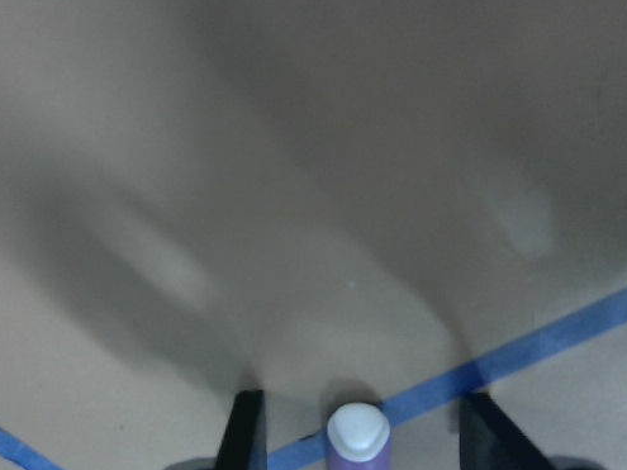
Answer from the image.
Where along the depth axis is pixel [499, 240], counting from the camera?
0.121 m
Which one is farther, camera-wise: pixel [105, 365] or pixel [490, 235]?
pixel [105, 365]
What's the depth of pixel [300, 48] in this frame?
0.101 m
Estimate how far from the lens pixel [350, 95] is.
0.105 m
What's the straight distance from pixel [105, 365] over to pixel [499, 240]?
0.098 m
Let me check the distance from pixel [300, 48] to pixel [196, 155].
0.029 m
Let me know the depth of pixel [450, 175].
0.114 m
